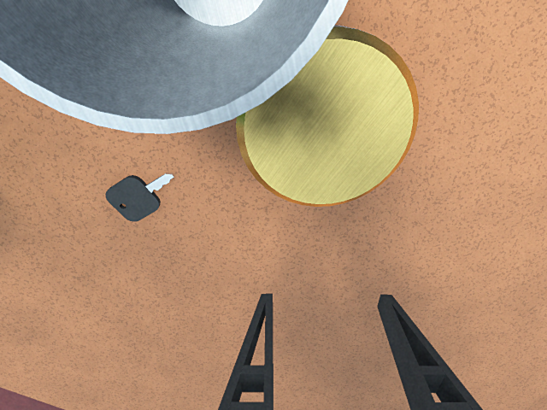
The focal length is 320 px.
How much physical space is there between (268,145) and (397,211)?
109 millimetres

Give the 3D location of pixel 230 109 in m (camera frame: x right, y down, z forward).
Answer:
(-0.009, -0.019, 0.064)

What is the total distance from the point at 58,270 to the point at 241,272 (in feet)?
0.439

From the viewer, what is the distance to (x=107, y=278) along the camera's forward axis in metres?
0.240

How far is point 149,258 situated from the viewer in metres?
0.231

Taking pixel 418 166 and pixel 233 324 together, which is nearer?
pixel 418 166

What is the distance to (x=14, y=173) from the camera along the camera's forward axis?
195 millimetres

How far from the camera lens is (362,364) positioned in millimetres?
301

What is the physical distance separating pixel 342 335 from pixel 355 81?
0.219 m

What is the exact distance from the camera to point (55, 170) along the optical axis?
0.194 m

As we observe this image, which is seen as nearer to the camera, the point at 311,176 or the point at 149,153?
the point at 311,176

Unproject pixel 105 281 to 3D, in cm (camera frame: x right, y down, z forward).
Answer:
(-12.6, 5.8, 24.2)

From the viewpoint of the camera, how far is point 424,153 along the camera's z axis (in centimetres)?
19.1

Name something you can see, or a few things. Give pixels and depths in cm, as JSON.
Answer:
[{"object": "key", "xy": [136, 196], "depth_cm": 20.1}, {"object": "can", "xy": [333, 123], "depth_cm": 14.6}]

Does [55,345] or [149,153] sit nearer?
[149,153]

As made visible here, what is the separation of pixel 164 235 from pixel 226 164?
0.231 ft

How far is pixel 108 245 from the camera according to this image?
22.4cm

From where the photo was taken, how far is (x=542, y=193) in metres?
0.207
